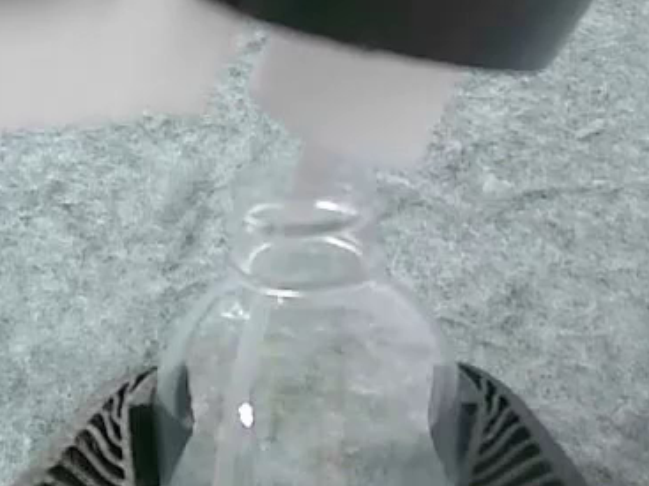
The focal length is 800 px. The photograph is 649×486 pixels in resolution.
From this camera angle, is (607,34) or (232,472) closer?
(232,472)

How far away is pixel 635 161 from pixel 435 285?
91 millimetres

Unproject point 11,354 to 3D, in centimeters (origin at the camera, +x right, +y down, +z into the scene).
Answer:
(-8.6, 3.1, 22.4)

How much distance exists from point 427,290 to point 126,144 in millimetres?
114

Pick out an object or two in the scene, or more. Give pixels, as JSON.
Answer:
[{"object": "bottle", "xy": [296, 333]}]

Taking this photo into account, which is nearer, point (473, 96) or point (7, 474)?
point (7, 474)

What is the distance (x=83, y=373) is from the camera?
22.1cm

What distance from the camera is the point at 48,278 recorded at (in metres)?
0.24

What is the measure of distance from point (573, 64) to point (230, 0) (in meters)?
0.27

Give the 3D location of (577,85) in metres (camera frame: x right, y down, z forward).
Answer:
(0.096, -0.060, 0.299)

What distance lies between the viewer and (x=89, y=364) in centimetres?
22.2

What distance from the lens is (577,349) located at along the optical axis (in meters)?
0.23

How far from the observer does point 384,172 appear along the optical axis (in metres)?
0.27

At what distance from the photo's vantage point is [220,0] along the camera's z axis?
0.06 m

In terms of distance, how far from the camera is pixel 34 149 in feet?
0.88

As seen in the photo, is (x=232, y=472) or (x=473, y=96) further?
(x=473, y=96)

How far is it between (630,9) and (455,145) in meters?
0.12

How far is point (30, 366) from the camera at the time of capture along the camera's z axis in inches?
8.73
